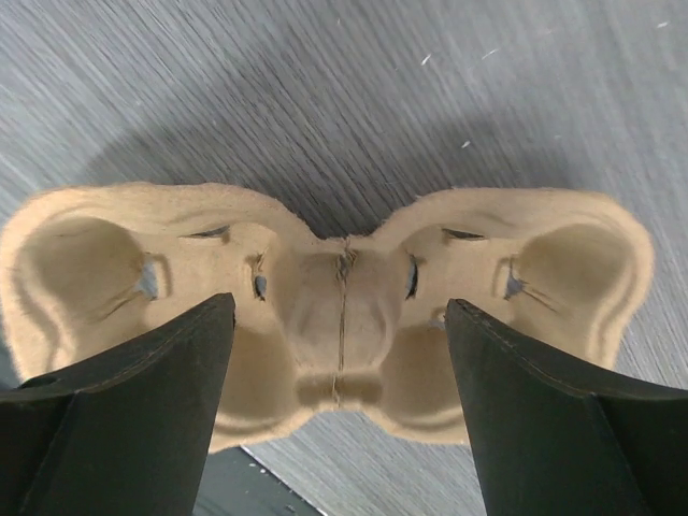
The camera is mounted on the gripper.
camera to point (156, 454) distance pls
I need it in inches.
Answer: Close to 3.5 in.
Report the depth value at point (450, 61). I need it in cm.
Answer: I'd estimate 14.9 cm.
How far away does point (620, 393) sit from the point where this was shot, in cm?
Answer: Maybe 6.2 cm.
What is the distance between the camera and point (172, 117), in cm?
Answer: Approximately 15.1 cm.
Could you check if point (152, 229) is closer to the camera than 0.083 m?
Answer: Nope.
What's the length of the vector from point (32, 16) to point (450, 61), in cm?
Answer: roughly 13.9 cm
